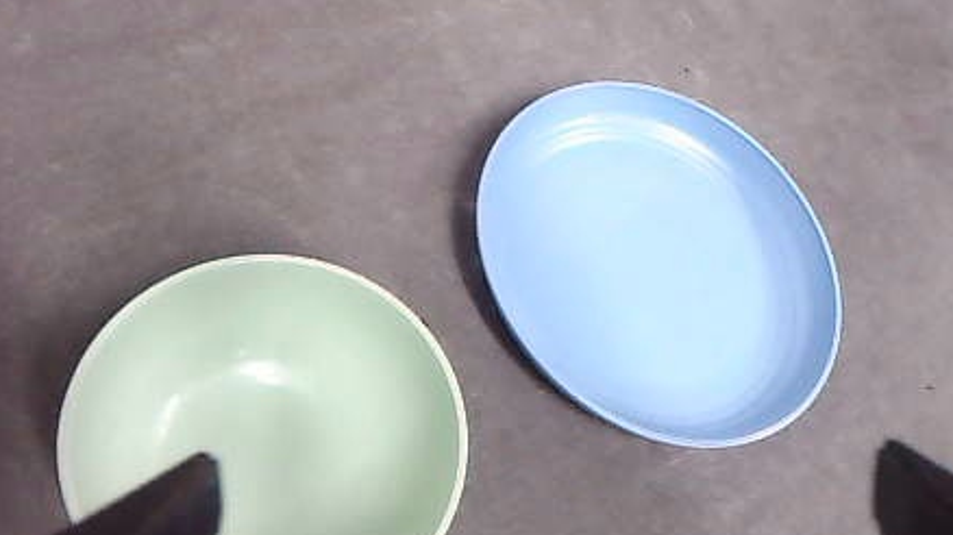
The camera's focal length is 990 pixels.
The horizontal direction the green bowl seen at (281, 366) must move in the image to reach the blue plate seen at (658, 264) is right.
In this shot, the vertical image direction of the green bowl seen at (281, 366) with respect to the blue plate seen at (658, 264) is down.
